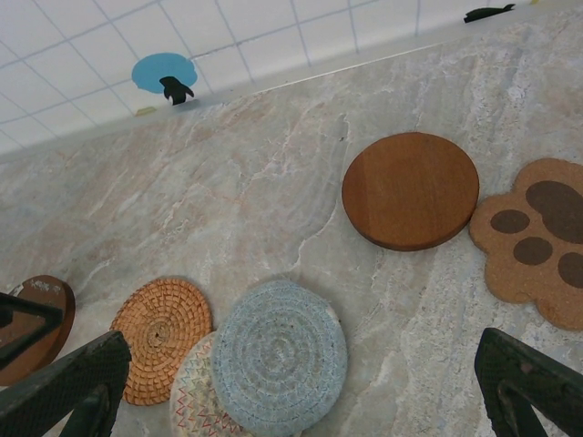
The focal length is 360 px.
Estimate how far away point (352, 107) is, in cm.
36.8
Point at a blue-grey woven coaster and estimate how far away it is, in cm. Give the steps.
Position in the image: (280, 355)
Opposite edges: (223, 322), (336, 399)
Span in the image = sqrt((336 - 223)^2 + (399 - 322)^2) = 137 px
True span ≈ 10.4 cm
Distance = focal length * true span / span in the image = 360 * 10.4 / 137 = 27.3 cm
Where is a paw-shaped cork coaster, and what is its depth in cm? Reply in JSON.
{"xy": [536, 238], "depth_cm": 24.8}
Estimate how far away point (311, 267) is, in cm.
29.9
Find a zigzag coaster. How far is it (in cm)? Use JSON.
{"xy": [203, 402], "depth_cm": 26.6}
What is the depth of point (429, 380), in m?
0.23
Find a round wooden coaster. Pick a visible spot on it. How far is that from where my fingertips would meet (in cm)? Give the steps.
Where the fingertips would meet: at (302, 349), depth ≈ 9.5 cm
Round wooden coaster: at (410, 189), depth ≈ 29.0 cm
Forward = object depth - fingertip depth = 29.0 - 9.5 = 19.5 cm
Right of the fingertips ≈ 9.2 cm
Down from the fingertips ≈ -5.9 cm
Straight-line distance = sqrt(forward^2 + right^2 + down^2) = sqrt(19.5^2 + 9.2^2 + (-5.9)^2) = 22.4 cm
